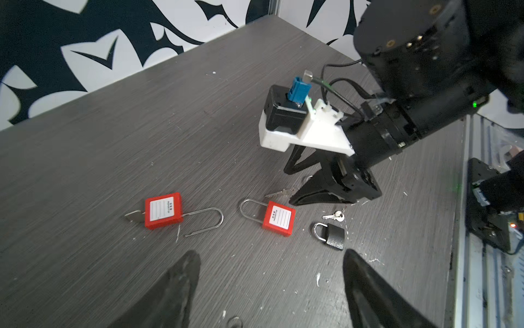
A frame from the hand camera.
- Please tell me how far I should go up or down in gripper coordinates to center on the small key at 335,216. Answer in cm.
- Down by 14.4 cm.
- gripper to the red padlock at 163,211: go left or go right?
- Left.
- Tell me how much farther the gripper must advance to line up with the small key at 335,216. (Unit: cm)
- Around 18.0 cm.
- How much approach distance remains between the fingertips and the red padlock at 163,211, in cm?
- Around 14.2 cm.
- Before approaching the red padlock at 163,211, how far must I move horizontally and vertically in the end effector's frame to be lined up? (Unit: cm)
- Left by 14.9 cm; down by 9.5 cm.
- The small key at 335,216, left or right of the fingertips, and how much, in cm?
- Right by 11.9 cm.
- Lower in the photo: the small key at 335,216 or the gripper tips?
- The gripper tips.
